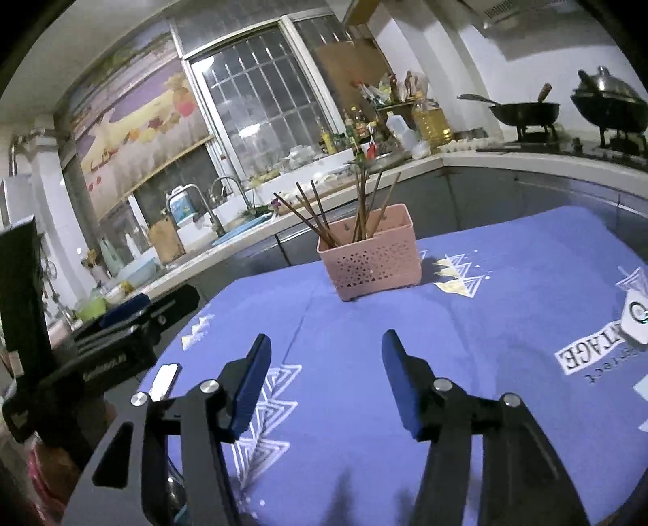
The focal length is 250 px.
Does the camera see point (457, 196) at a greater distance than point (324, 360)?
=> Yes.
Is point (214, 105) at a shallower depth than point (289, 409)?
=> No.
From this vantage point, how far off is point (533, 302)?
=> ~25.5 cm.
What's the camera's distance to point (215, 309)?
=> ~65.1 cm.
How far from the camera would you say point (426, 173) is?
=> ~91.3 cm.
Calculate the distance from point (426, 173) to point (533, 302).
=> ~81.3 cm.
